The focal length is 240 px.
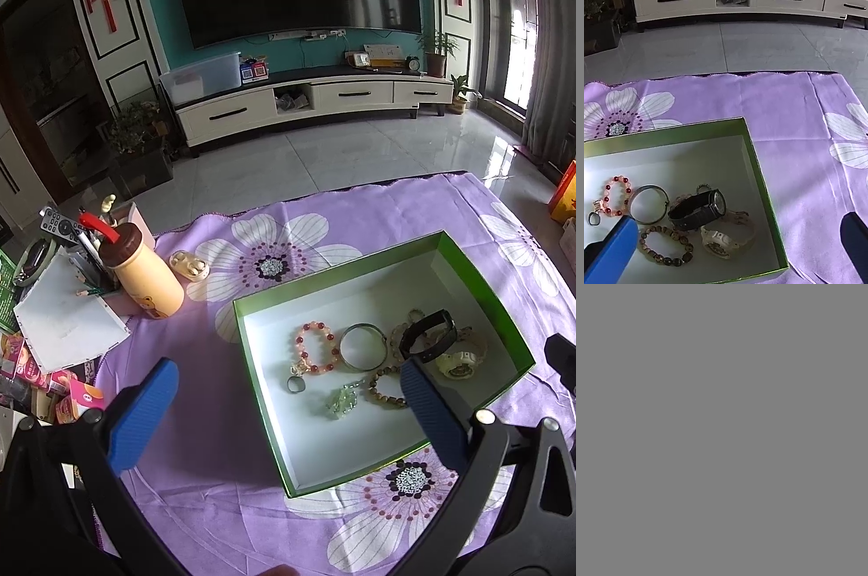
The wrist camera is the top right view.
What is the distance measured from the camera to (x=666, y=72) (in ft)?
4.33

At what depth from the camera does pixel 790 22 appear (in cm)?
176.4

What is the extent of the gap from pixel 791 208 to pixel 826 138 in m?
0.15

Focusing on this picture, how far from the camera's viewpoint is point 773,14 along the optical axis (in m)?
1.72

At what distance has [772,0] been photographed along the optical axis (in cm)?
156.3

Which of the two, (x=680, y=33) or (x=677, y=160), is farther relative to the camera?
(x=680, y=33)

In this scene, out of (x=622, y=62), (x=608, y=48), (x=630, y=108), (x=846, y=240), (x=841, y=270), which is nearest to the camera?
(x=846, y=240)

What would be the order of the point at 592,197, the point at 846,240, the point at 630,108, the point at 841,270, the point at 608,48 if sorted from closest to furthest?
the point at 846,240 → the point at 841,270 → the point at 592,197 → the point at 630,108 → the point at 608,48

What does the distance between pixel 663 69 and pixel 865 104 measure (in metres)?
1.16

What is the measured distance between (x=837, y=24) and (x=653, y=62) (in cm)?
153.7

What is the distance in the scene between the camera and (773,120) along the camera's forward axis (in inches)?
16.92

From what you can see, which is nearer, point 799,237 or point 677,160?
point 799,237

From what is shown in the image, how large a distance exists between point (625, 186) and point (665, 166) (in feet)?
0.23

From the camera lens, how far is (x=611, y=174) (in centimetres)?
35.7

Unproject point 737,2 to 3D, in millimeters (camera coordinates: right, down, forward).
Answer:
(71, -1054, 1614)

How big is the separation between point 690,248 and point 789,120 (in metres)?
0.28

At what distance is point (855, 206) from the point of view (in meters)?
0.31

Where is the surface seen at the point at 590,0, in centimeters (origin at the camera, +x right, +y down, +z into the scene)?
(-105.5, -108.1, 141.7)

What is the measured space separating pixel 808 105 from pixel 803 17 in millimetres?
1685

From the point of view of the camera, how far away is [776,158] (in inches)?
14.76

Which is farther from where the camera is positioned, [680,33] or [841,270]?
[680,33]

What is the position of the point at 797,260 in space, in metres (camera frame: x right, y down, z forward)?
(0.088, 0.150, 0.271)

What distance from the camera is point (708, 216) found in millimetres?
269
